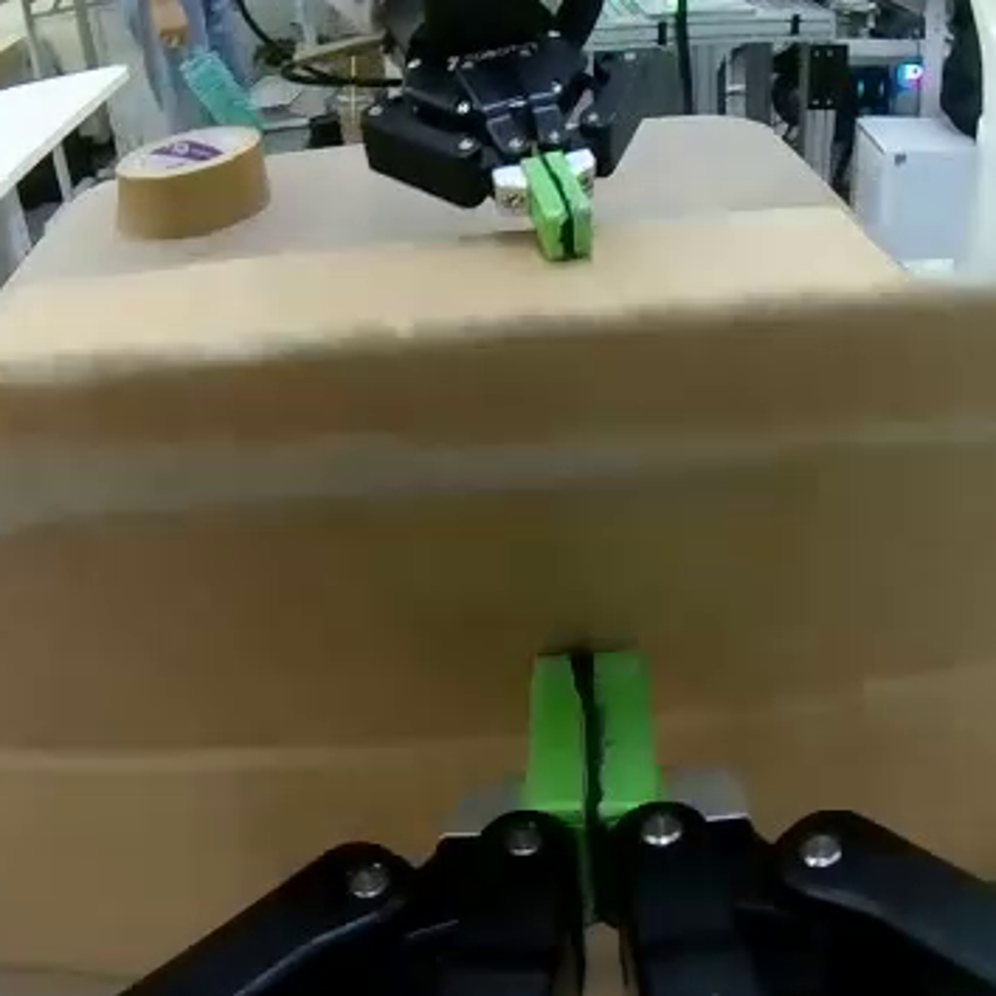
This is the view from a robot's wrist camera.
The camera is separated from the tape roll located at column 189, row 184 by 69 centimetres.
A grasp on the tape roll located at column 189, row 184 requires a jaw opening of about 11 centimetres.
